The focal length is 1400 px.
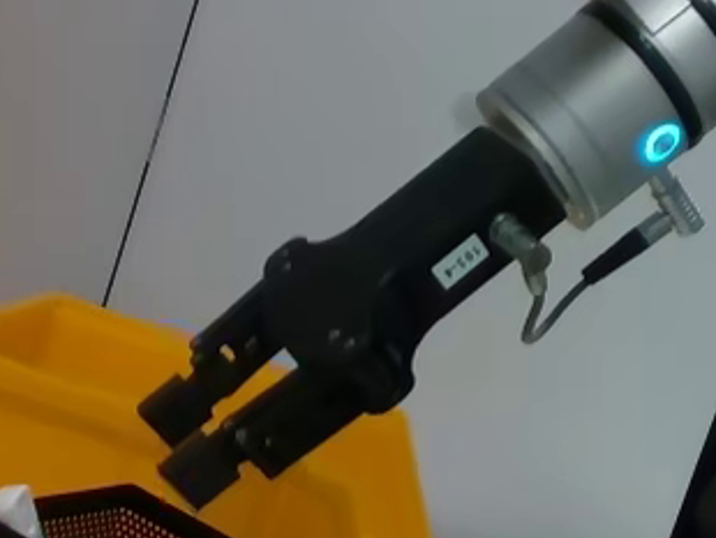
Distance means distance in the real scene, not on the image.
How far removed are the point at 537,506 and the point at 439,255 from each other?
45.4cm

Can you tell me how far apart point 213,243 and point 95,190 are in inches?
3.81

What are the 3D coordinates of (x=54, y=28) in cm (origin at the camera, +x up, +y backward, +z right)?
(12.4, -74.0, -15.6)

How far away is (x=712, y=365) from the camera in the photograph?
0.852 meters

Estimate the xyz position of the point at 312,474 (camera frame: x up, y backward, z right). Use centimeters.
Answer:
(-7.7, -52.9, -1.7)

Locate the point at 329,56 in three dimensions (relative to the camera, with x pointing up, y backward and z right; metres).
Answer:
(0.135, -0.896, -0.018)

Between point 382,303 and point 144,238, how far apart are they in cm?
49.2

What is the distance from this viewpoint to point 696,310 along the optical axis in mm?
853

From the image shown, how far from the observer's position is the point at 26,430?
0.550 m

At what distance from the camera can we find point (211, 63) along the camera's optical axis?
91.3cm

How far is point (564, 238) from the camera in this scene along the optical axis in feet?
2.852

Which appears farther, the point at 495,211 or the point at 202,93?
the point at 202,93

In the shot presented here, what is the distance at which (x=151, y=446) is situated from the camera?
54.2cm

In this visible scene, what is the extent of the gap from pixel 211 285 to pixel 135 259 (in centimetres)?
5.4

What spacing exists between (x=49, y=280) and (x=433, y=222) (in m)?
0.420

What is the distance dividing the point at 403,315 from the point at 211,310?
0.472m

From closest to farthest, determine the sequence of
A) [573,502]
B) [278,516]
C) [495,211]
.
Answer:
[495,211] → [278,516] → [573,502]

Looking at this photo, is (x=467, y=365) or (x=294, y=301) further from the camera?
(x=467, y=365)

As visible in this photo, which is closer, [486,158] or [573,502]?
[486,158]

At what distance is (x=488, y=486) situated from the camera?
2.939ft

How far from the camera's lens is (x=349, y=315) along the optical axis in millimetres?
467

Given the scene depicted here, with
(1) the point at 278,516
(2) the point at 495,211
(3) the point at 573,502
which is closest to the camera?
(2) the point at 495,211

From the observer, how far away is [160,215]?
930 mm
